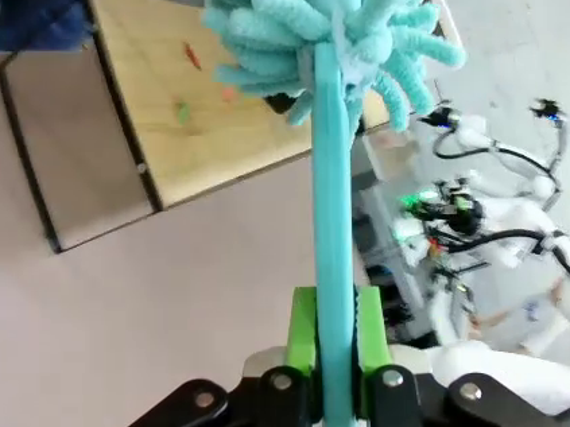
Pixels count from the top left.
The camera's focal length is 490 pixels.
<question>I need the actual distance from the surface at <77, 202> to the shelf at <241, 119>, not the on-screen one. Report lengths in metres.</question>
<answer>My estimate is 0.207 metres.</answer>
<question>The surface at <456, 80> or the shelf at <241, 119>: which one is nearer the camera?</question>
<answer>The shelf at <241, 119>.</answer>
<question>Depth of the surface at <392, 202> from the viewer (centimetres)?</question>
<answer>228.9 centimetres.</answer>
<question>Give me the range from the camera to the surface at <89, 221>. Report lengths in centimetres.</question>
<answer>I'd estimate 51.4 centimetres.</answer>
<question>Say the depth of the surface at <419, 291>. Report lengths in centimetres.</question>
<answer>Depth: 227.0 centimetres.</answer>
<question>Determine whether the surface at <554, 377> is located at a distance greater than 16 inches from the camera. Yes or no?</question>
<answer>yes</answer>
